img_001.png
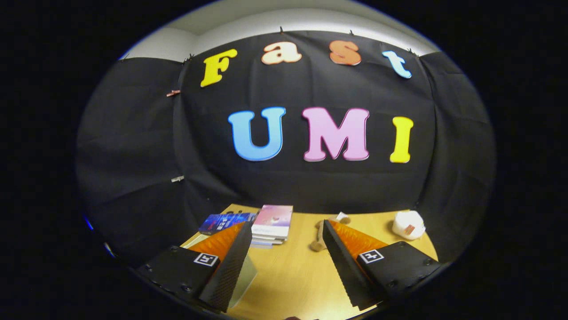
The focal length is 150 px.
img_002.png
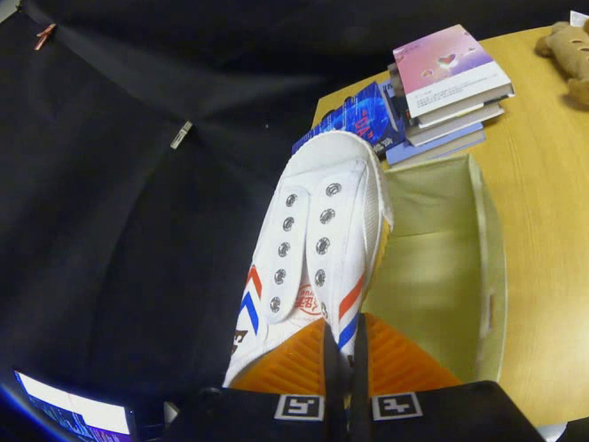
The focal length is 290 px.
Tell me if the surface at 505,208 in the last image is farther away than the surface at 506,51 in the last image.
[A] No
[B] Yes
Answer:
[A] No
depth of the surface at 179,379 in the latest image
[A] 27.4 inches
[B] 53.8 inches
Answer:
[A] 27.4 inches
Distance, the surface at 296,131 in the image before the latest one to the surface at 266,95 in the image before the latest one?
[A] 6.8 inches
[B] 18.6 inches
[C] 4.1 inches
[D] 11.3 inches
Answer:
[D] 11.3 inches
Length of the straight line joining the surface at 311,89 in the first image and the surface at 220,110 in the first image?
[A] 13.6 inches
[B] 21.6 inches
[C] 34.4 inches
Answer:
[B] 21.6 inches
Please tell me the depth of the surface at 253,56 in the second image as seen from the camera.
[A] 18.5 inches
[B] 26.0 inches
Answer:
[B] 26.0 inches
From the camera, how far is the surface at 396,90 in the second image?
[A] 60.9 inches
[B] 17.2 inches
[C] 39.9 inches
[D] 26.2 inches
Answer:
[B] 17.2 inches
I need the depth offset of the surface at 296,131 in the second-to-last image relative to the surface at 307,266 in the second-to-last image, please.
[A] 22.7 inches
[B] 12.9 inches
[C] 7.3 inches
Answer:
[B] 12.9 inches
